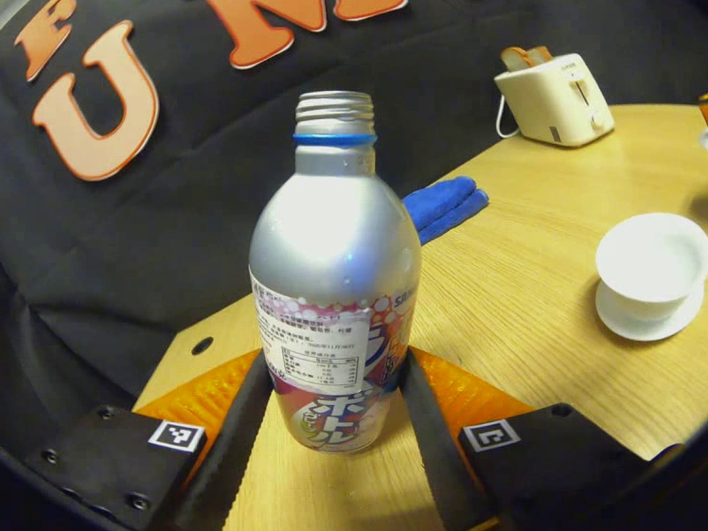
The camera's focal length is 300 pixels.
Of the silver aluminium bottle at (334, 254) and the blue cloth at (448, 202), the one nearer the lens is the silver aluminium bottle.
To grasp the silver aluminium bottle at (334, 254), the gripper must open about 2.1 inches.
